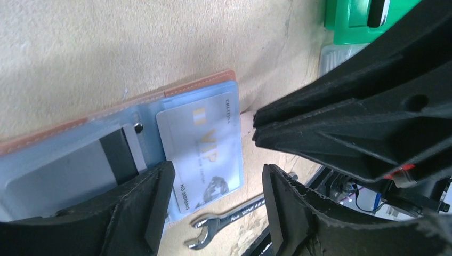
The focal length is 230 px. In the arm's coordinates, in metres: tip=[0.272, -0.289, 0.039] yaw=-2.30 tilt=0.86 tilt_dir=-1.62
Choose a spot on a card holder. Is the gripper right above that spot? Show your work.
Card holder: pixel (65, 162)
Where the gripper would land: (198, 155)
Error right in the picture ≈ -0.075 m
Error up in the picture ≈ 0.020 m, ignoring height (the point only appears below the landing spot because of the viewpoint)
Picture right, in the arm's axes = (cos(yaw), sin(yaw)) = (cos(-2.30), sin(-2.30)) = (-0.666, -0.746)
Picture up, in the arm's axes = (-sin(yaw), cos(yaw)) = (0.746, -0.666)
Move = error right · picture right + error up · picture up = -0.075 · (-0.666, -0.746) + 0.020 · (0.746, -0.666) = (0.065, 0.043) m
New position = tip + move = (0.272, -0.289) + (0.065, 0.043) = (0.337, -0.246) m
Length of the move = √(0.065² + 0.043²) = 0.078 m
Lined up (within 0.02 m)? 0.078 ≥ 0.02, so no
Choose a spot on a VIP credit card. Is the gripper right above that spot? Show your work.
VIP credit card: pixel (200, 125)
Where the gripper would land: (198, 155)
Error right in the picture ≈ 0.002 m
Error up in the picture ≈ 0.022 m
Picture right, in the arm's axes = (cos(yaw), sin(yaw)) = (cos(-2.30), sin(-2.30)) = (-0.666, -0.746)
Picture up, in the arm's axes = (-sin(yaw), cos(yaw)) = (0.746, -0.666)
Move = error right · picture right + error up · picture up = 0.002 · (-0.666, -0.746) + 0.022 · (0.746, -0.666) = (0.015, -0.016) m
New position = tip + move = (0.272, -0.289) + (0.015, -0.016) = (0.287, -0.305) m
Length of the move = √(0.015² + (-0.016)²) = 0.022 m
Lined up (within 0.02 m)? 0.022 ≥ 0.02, so no
